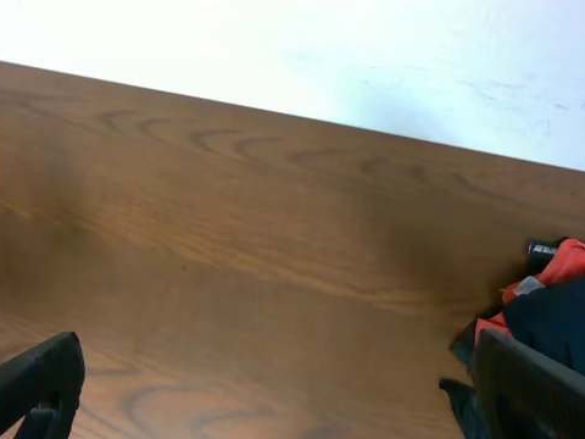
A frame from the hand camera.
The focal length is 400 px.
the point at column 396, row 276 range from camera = 63 centimetres
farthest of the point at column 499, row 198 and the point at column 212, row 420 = the point at column 499, row 198
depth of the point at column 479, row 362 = 10 centimetres
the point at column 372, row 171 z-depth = 74 centimetres
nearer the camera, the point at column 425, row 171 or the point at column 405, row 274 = the point at column 405, row 274
